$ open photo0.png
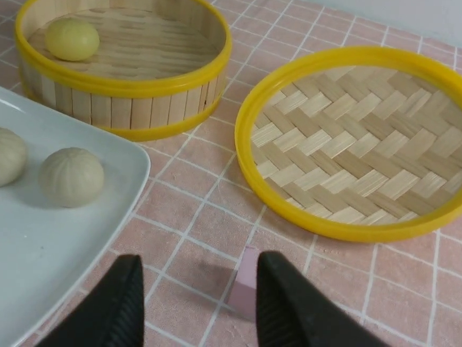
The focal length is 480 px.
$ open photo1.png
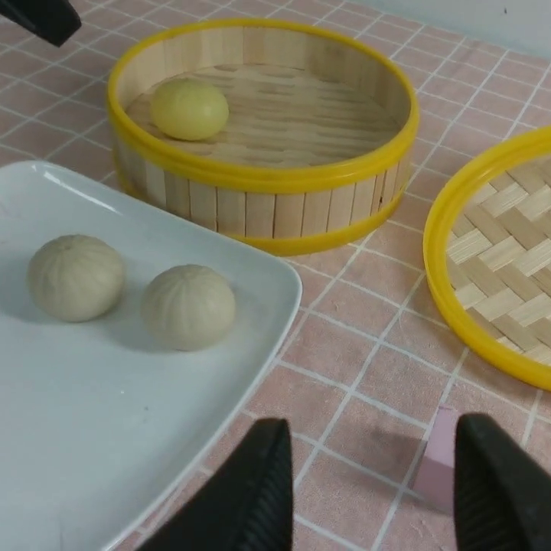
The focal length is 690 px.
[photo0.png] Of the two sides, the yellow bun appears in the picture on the left.
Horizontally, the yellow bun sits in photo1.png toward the left.
